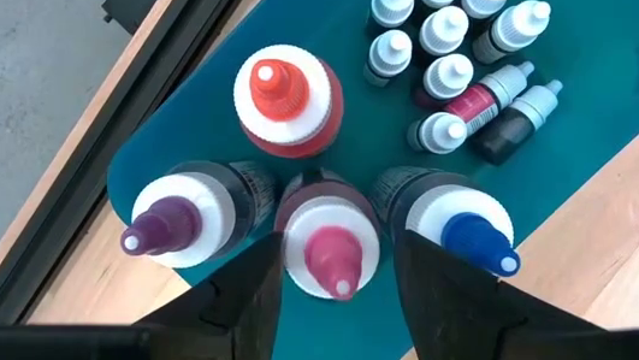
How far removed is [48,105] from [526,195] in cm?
119.7

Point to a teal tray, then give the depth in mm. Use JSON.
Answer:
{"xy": [629, 93], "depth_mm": 148}

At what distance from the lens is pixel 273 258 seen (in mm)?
88

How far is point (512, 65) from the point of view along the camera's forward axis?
0.187 m

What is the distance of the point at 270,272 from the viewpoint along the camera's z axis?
0.082m

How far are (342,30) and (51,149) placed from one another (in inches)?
43.72

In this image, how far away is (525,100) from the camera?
0.604ft

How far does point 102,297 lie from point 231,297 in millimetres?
179

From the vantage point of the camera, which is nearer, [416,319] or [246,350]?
[246,350]

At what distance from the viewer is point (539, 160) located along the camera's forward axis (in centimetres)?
17.3

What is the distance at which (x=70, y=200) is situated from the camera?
0.634ft

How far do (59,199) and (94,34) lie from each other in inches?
39.65

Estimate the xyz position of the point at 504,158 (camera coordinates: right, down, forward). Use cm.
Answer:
(8.7, -1.0, 18.6)

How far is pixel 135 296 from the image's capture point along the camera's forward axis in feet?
0.678

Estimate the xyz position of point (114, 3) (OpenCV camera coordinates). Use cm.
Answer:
(-29.8, -25.8, 55.5)

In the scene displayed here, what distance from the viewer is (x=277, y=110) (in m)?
0.097

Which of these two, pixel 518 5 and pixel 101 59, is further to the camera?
pixel 101 59

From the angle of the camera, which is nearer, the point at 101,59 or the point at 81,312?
the point at 81,312
